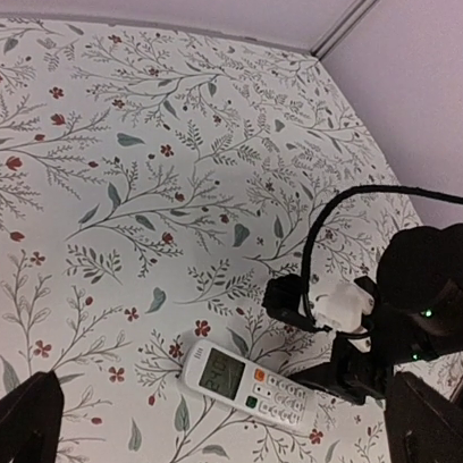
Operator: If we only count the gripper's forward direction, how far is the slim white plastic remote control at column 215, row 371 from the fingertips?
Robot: 155 mm
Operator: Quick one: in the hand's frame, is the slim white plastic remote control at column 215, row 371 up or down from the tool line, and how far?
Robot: 171 mm down
